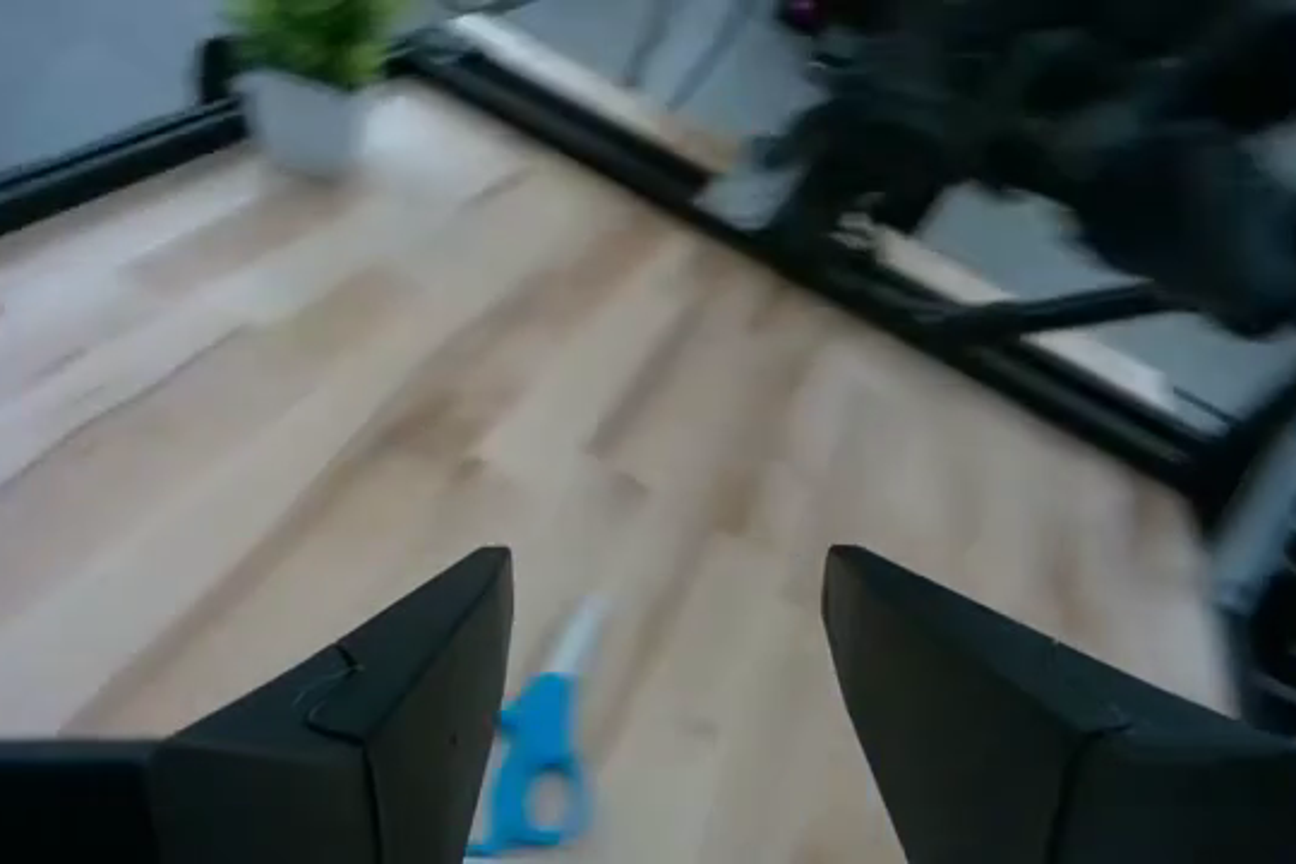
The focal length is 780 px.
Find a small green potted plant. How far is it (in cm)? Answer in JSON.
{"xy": [313, 44], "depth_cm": 46.2}
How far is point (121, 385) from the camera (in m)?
0.38
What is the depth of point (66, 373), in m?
0.37
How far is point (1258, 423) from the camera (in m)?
0.54
